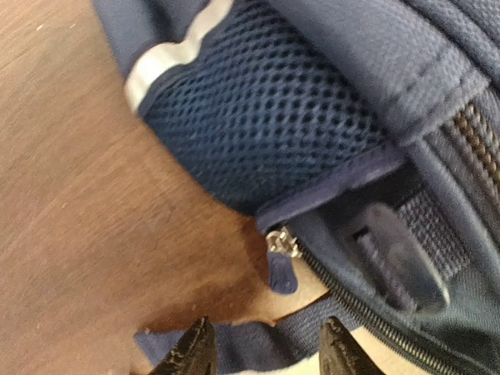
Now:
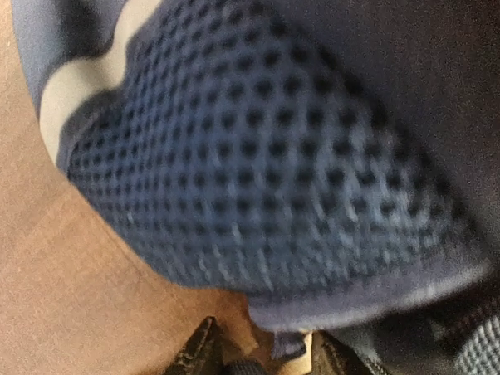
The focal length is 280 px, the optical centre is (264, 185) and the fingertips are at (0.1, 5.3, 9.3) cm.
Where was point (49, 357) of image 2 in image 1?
[76, 285]
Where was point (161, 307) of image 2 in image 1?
[186, 237]
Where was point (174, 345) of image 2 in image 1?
[191, 272]
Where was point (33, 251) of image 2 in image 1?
[79, 190]
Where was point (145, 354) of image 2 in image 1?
[165, 280]
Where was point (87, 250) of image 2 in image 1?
[129, 188]
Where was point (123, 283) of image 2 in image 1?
[156, 216]
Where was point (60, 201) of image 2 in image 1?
[112, 149]
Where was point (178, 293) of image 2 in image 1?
[202, 226]
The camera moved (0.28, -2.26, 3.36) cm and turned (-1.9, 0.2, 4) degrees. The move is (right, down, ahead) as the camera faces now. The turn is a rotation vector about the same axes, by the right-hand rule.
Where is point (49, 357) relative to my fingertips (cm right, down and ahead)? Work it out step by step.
In image 1: (76, 285)
Lens distortion: too large to triangulate
Estimated depth ≈ 8.3 cm
Right of the camera ≈ -9.7 cm
Down from the camera ≈ 7.7 cm
Offset = (right, down, depth) - fingertips = (-9.7, 7.7, 8.3) - (0.1, 5.3, 9.3) = (-9.8, 2.4, -1.0) cm
If I closed now, would that point be between the fingertips? no
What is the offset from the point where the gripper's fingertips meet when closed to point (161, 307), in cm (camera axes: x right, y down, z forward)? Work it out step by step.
In image 1: (186, 237)
Lens distortion: too large to triangulate
Estimated depth ≈ 9.3 cm
Right of the camera ≈ -3.8 cm
Down from the camera ≈ 4.5 cm
Offset = (right, down, depth) - fingertips = (-3.8, 4.5, 9.3) - (0.1, 5.3, 9.3) = (-3.9, -0.8, 0.0) cm
If I closed now, would that point be between the fingertips? maybe
